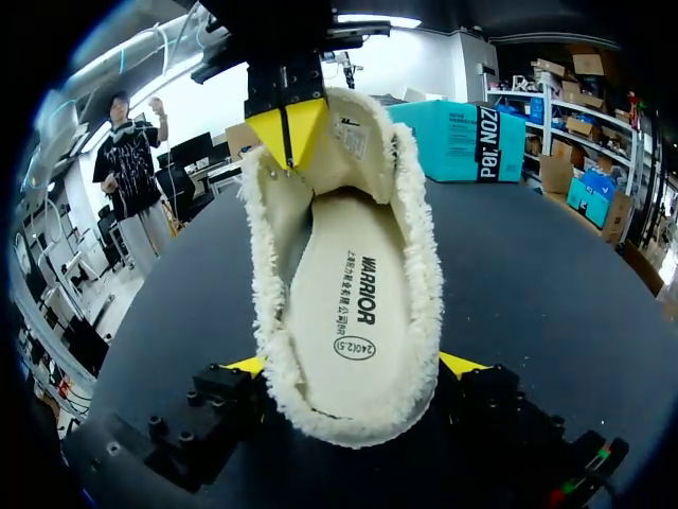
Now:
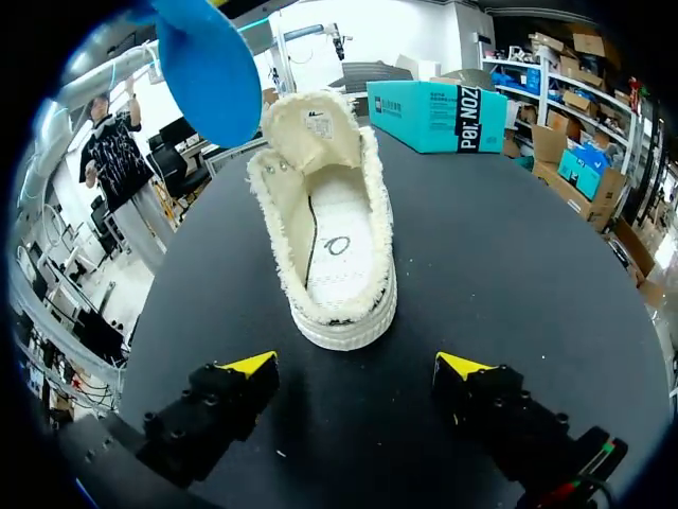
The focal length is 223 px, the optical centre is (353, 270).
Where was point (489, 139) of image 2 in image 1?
[509, 167]
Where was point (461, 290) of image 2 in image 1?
[509, 349]
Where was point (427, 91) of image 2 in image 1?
[446, 112]
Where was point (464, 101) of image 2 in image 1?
[484, 124]
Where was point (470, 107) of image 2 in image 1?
[490, 131]
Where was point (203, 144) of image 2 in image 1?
[212, 168]
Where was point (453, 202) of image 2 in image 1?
[484, 235]
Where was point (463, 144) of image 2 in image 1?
[483, 173]
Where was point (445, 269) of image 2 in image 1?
[487, 322]
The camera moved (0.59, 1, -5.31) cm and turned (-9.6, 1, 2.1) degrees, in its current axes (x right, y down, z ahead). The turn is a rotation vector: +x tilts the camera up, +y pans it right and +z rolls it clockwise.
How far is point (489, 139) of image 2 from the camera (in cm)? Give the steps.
Match in image 1: (509, 167)
Lens distortion: too large to triangulate
Estimated depth ~ 34.5 cm
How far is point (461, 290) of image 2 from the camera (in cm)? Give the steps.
Match in image 1: (509, 349)
Lens distortion: too large to triangulate
Estimated depth ~ 16.3 cm
